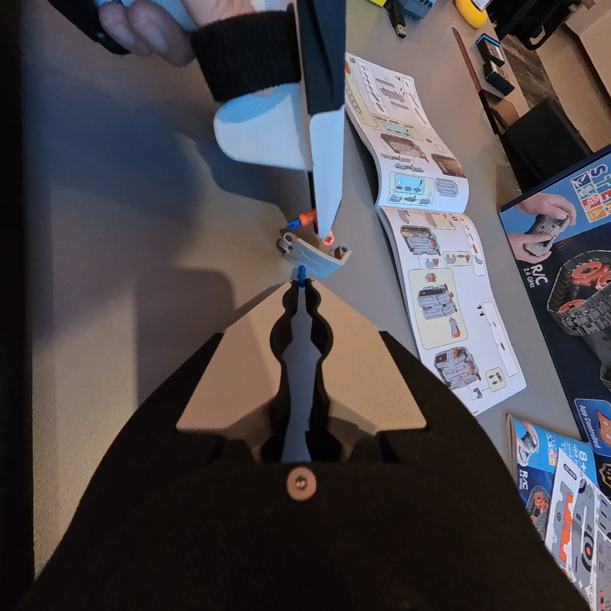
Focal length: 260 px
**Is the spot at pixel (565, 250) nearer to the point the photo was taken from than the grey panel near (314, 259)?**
no

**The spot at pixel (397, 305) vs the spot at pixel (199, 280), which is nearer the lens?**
the spot at pixel (199, 280)

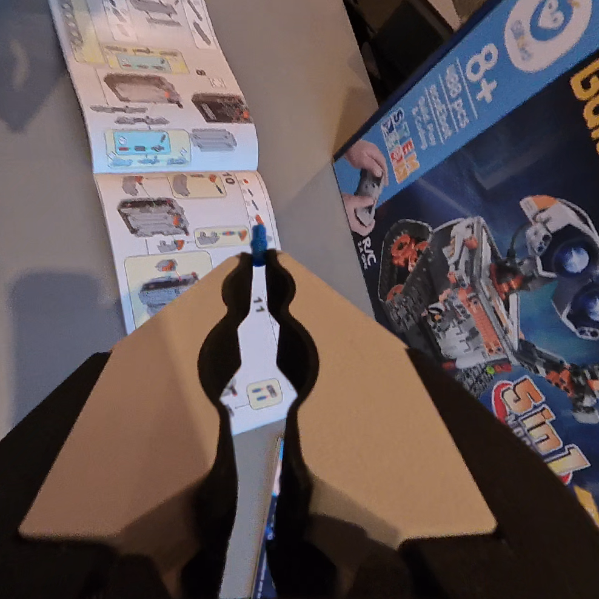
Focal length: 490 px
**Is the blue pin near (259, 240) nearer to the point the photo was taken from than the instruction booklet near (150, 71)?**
yes

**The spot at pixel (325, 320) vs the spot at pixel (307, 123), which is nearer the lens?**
the spot at pixel (325, 320)

